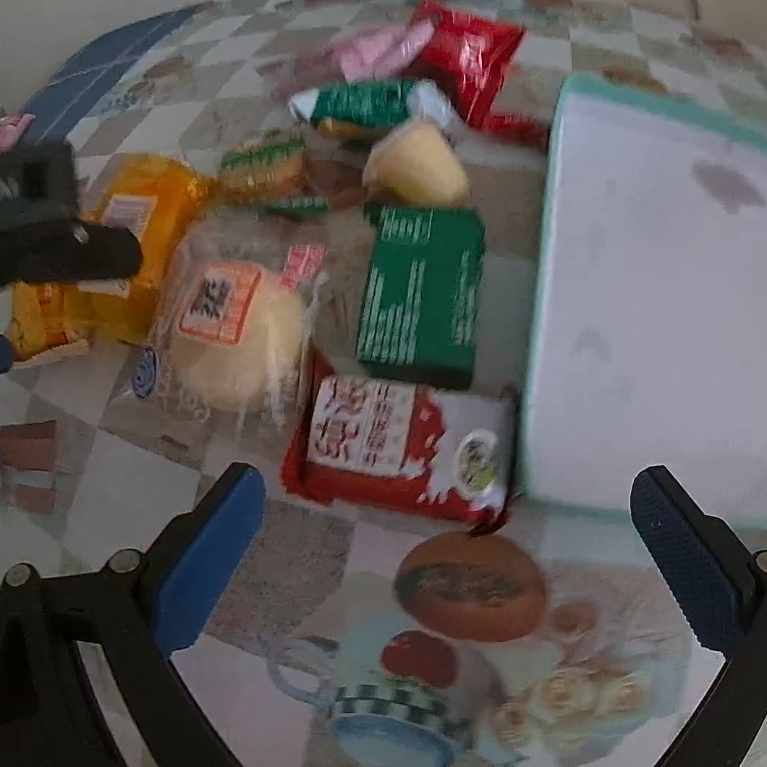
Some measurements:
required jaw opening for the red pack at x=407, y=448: 0.04 m
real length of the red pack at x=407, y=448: 0.07 m
